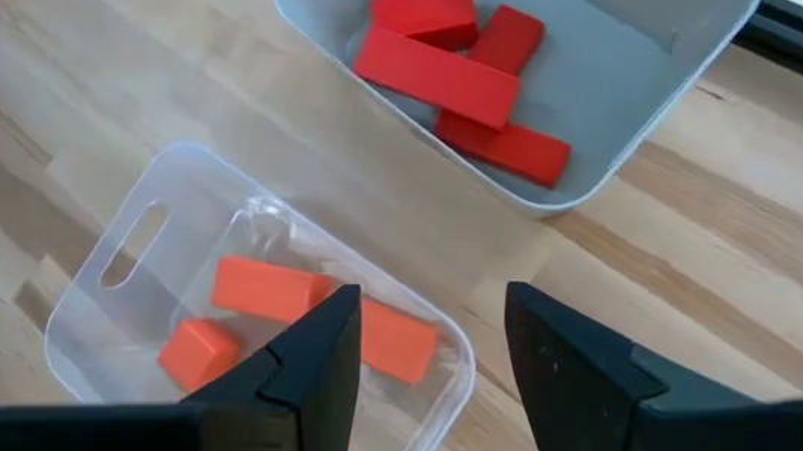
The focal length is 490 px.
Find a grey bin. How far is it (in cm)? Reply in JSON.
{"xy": [645, 8], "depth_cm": 26.9}
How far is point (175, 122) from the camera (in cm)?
35.8
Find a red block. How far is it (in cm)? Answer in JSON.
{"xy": [522, 151], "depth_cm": 27.5}
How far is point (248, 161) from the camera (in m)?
0.338
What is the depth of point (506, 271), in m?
0.285
